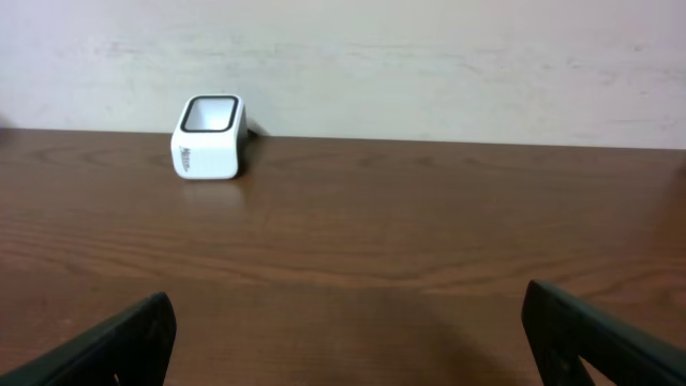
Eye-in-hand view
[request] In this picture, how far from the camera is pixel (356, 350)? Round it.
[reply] Roughly 26cm from the viewpoint.
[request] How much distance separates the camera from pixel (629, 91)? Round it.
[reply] The depth is 54cm.
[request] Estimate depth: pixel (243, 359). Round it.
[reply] Close to 25cm.
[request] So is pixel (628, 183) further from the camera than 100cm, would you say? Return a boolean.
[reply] False
